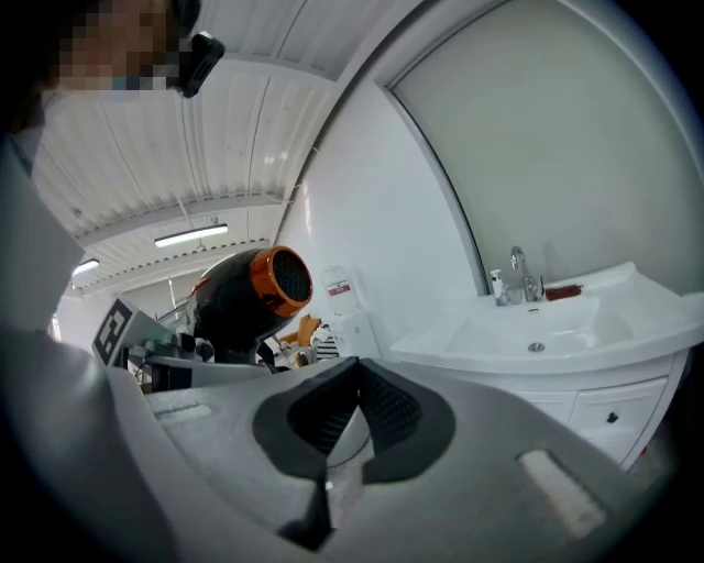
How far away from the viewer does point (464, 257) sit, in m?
0.81 m.

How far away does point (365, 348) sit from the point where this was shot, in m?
1.50 m.

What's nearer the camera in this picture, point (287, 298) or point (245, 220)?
Point (287, 298).

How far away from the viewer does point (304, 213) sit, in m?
2.36 m.

